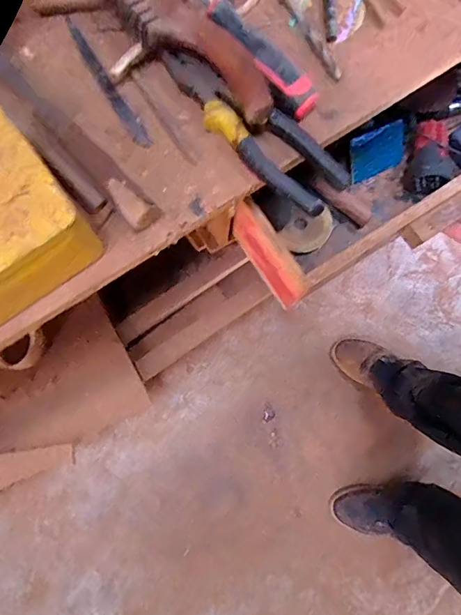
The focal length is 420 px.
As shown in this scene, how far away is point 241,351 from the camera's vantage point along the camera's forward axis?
3.262 feet

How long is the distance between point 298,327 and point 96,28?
0.78 m

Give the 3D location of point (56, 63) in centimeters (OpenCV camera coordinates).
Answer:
(-15.1, -21.2, 36.7)

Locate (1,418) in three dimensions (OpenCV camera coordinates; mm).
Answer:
(-427, 207, 787)

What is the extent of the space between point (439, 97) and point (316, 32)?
29.1cm

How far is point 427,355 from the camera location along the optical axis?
102.6cm

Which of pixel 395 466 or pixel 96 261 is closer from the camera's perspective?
pixel 96 261

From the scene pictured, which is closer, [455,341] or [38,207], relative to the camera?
[38,207]

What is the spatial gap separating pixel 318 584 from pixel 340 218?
833 millimetres

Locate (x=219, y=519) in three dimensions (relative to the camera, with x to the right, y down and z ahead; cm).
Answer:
(-2.6, 47.4, 94.5)

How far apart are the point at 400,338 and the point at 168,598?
79.4 centimetres

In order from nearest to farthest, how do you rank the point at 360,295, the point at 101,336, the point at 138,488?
the point at 101,336 → the point at 138,488 → the point at 360,295

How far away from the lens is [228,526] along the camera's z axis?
3.095 ft

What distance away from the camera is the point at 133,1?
0.33 meters

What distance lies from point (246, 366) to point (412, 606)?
63.7cm

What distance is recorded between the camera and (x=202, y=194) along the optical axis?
349mm

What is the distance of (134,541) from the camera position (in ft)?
3.16

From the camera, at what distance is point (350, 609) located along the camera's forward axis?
3.060 feet

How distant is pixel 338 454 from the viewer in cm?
98.8

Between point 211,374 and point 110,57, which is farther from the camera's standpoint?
point 211,374

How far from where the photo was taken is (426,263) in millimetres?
1051

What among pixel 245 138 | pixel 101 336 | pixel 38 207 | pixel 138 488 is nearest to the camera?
pixel 38 207

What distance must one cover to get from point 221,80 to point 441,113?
1.216ft
